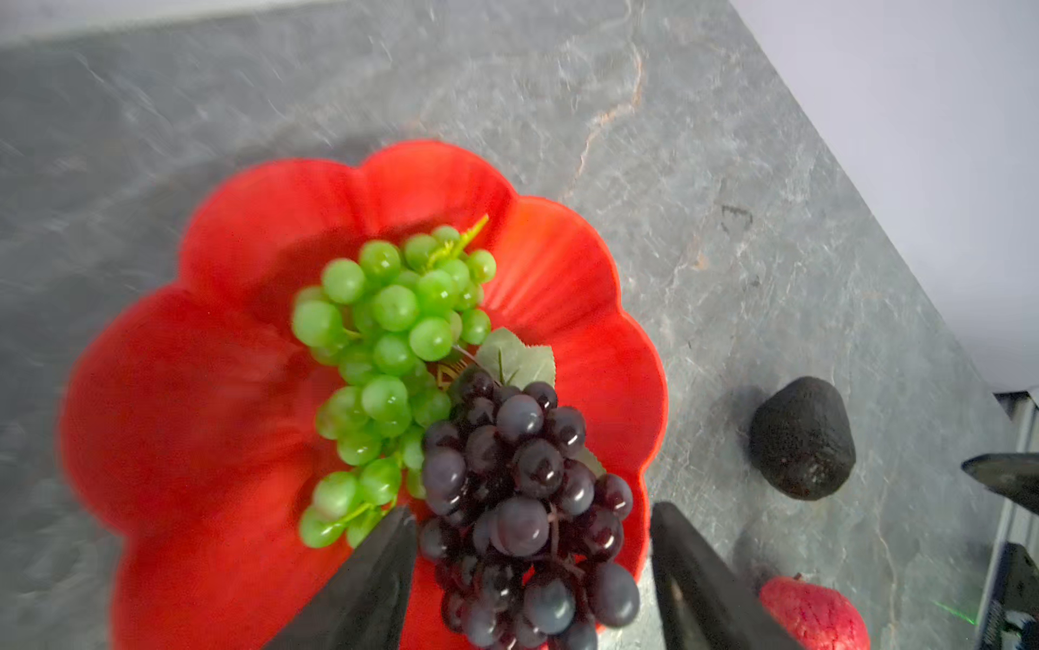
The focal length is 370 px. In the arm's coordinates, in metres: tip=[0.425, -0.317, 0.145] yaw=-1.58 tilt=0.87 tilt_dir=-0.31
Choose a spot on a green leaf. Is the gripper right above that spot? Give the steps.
Green leaf: at (517, 364)
Going straight down, the gripper lands at: (474, 509)
Error right in the picture ≈ 0.024 m
Error up in the picture ≈ 0.060 m
Picture right, in the arm's axes = (cos(yaw), sin(yaw)) = (cos(-1.58), sin(-1.58)) = (-0.009, -1.000)
Picture up, in the arm's axes = (-sin(yaw), cos(yaw)) = (1.000, -0.009)
Move = error right × picture right + error up × picture up = 0.024 × (-0.009, -1.000) + 0.060 × (1.000, -0.009) = (0.060, -0.025) m
Goal = tip + move = (0.425, -0.317) + (0.060, -0.025) = (0.485, -0.342) m
Length of the move = √(0.060² + (-0.025)²) = 0.065 m
Lined up (within 0.02 m)? 0.065 ≥ 0.02, so no
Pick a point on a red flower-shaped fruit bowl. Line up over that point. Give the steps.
Red flower-shaped fruit bowl: at (196, 456)
Going straight down, the gripper lands at: (474, 509)
Error right in the picture ≈ -0.107 m
Error up in the picture ≈ 0.018 m
Picture right, in the arm's axes = (cos(yaw), sin(yaw)) = (cos(-1.58), sin(-1.58)) = (-0.009, -1.000)
Picture up, in the arm's axes = (-sin(yaw), cos(yaw)) = (1.000, -0.009)
Move = error right × picture right + error up × picture up = -0.107 × (-0.009, -1.000) + 0.018 × (1.000, -0.009) = (0.019, 0.107) m
Goal = tip + move = (0.425, -0.317) + (0.019, 0.107) = (0.444, -0.210) m
Length of the move = √(0.019² + 0.107²) = 0.109 m
Lined up already (within 0.02 m)? 0.109 ≥ 0.02, so no
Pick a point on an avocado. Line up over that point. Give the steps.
Avocado: at (802, 445)
Going straight down, the gripper lands at: (474, 509)
Error right in the picture ≈ 0.231 m
Error up in the picture ≈ 0.025 m
Picture right, in the arm's axes = (cos(yaw), sin(yaw)) = (cos(-1.58), sin(-1.58)) = (-0.009, -1.000)
Picture up, in the arm's axes = (-sin(yaw), cos(yaw)) = (1.000, -0.009)
Move = error right × picture right + error up × picture up = 0.231 × (-0.009, -1.000) + 0.025 × (1.000, -0.009) = (0.023, -0.231) m
Goal = tip + move = (0.425, -0.317) + (0.023, -0.231) = (0.448, -0.548) m
Length of the move = √(0.023² + (-0.231)²) = 0.232 m
Lined up already (within 0.02 m)? 0.232 ≥ 0.02, so no
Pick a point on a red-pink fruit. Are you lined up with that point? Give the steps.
Red-pink fruit: at (817, 615)
Going straight down, the gripper lands at: (474, 509)
Error right in the picture ≈ 0.218 m
Error up in the picture ≈ -0.064 m
Picture right, in the arm's axes = (cos(yaw), sin(yaw)) = (cos(-1.58), sin(-1.58)) = (-0.009, -1.000)
Picture up, in the arm's axes = (-sin(yaw), cos(yaw)) = (1.000, -0.009)
Move = error right × picture right + error up × picture up = 0.218 × (-0.009, -1.000) + (-0.064) × (1.000, -0.009) = (-0.066, -0.217) m
Goal = tip + move = (0.425, -0.317) + (-0.066, -0.217) = (0.359, -0.534) m
Length of the move = √((-0.066)² + (-0.217)²) = 0.227 m
Lined up (within 0.02 m)? 0.227 ≥ 0.02, so no
